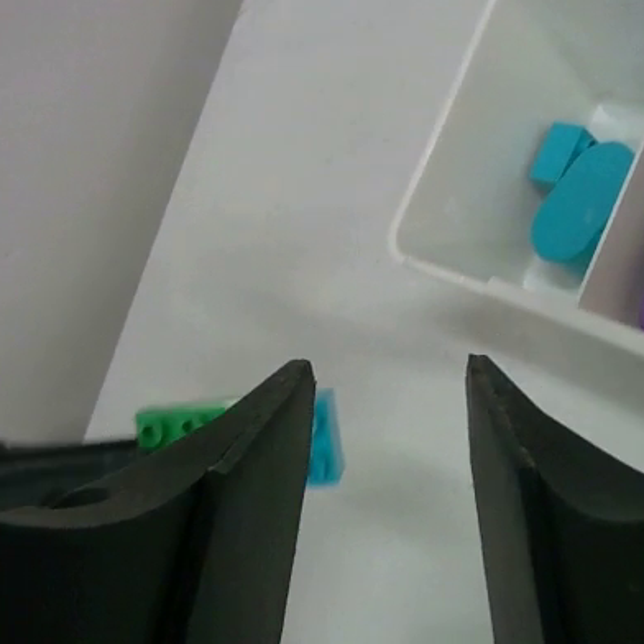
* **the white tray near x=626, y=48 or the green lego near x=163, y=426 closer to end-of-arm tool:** the green lego
